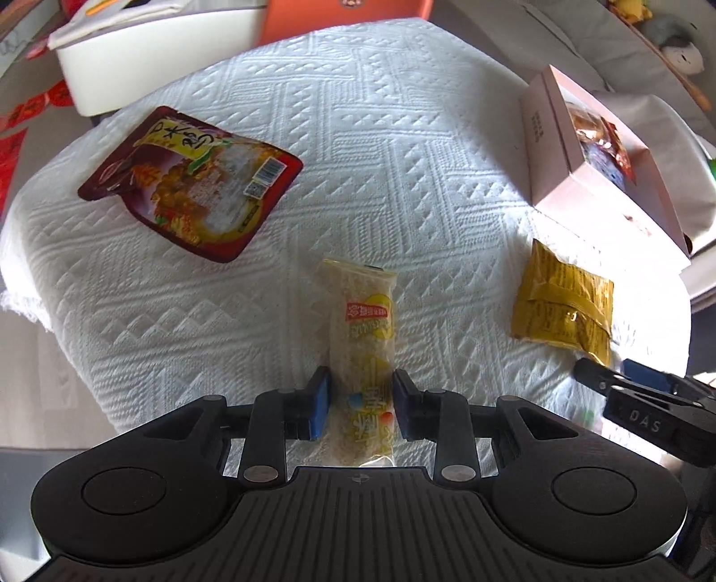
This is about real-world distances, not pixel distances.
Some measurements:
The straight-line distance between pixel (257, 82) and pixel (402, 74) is 0.143 m.
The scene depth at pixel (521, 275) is 0.222 m.
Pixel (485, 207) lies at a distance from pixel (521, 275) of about 0.058 m.
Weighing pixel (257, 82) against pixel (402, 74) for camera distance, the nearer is pixel (257, 82).
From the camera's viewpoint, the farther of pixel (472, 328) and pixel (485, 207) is pixel (485, 207).
